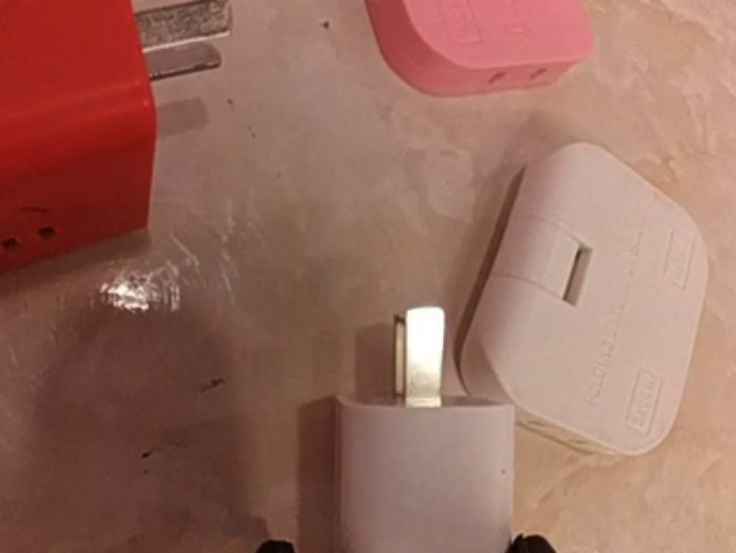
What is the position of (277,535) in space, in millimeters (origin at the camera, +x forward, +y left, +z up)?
(119, 18, -52)

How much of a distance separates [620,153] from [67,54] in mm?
146

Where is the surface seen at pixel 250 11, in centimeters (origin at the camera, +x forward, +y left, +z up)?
(13.1, 2.7, 5.9)

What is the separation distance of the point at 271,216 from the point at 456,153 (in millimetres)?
47

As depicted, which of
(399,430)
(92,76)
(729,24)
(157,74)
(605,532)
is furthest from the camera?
(729,24)

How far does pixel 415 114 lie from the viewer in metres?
0.142

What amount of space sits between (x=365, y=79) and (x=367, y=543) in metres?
0.098

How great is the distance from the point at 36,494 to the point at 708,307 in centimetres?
17.8

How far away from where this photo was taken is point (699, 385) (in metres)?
0.164

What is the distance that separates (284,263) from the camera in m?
0.127

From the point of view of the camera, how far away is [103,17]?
2.44 inches

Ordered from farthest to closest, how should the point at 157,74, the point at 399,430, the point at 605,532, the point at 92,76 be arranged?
the point at 605,532
the point at 157,74
the point at 399,430
the point at 92,76

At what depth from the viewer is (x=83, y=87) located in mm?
61

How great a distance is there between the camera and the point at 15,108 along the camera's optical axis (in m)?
0.058

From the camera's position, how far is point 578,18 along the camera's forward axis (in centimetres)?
14.5

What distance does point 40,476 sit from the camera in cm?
10.5

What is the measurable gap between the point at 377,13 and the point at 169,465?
0.351ft

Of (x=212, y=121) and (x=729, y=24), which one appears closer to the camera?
(x=212, y=121)

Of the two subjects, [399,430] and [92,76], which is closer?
[92,76]

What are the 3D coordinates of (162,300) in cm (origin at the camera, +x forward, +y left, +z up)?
(11.8, 3.9, -0.5)

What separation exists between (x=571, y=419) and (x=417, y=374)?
4.7cm

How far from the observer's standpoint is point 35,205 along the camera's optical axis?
0.247 ft
